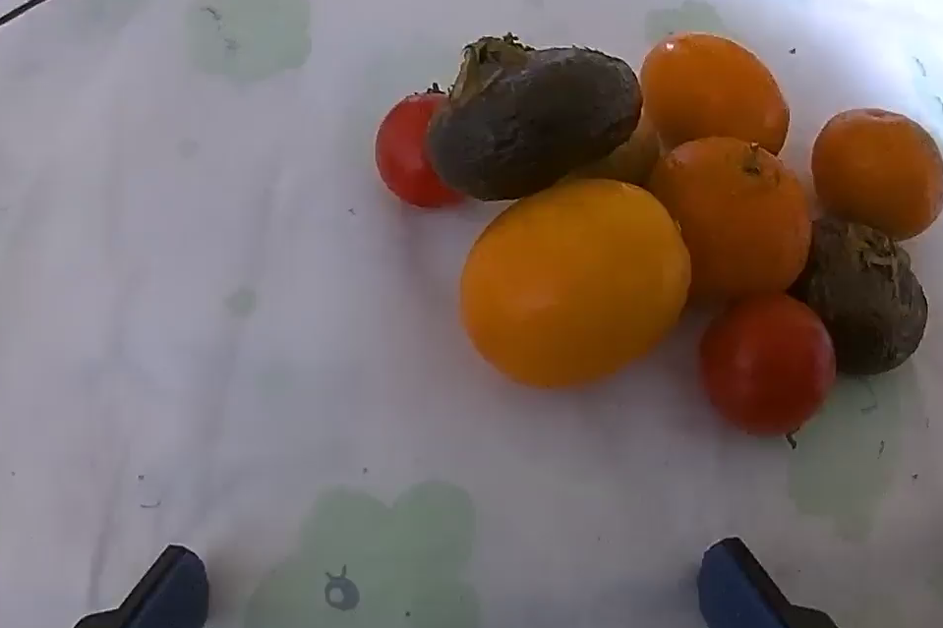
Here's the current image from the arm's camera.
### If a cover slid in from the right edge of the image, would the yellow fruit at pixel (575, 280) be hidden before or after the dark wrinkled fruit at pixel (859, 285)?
after

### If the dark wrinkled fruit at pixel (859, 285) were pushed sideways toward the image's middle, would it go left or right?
left

